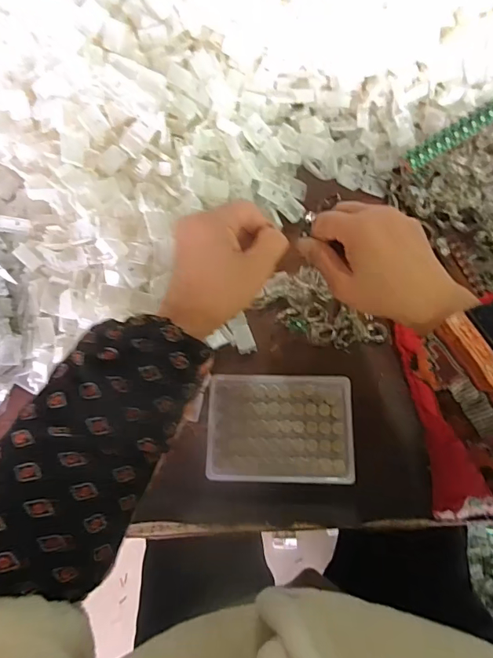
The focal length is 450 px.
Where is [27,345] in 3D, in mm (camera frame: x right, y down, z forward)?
(-206, 16, 426)

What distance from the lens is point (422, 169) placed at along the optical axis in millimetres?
449

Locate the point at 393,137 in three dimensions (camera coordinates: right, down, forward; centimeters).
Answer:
(15.6, -20.4, 48.0)

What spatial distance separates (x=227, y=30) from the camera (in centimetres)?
44.5

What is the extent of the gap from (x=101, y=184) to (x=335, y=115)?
0.280m

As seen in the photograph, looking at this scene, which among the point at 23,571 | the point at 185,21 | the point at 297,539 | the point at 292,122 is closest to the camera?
the point at 23,571

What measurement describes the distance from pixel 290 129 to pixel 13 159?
0.283 meters

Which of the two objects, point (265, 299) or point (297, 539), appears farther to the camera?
point (297, 539)

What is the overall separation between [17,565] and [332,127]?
50.5cm

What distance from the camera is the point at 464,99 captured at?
1.516ft

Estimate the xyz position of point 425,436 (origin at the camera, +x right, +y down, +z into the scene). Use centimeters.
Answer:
(16.2, 9.7, 41.0)

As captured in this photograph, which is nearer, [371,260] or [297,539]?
[371,260]

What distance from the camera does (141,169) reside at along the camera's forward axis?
0.416 metres

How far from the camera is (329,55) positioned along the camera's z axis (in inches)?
18.42

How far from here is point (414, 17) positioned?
46.0 centimetres

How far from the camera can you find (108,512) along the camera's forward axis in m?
0.281

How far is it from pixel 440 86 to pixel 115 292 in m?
0.401

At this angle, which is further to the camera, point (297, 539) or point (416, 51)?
point (297, 539)

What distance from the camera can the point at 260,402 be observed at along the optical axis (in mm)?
418

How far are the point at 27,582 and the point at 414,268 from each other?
0.310m

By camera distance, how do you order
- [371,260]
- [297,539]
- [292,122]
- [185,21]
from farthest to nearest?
[297,539] > [292,122] > [185,21] > [371,260]

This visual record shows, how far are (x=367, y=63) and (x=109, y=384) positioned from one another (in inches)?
16.73

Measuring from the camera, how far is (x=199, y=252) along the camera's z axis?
311 mm
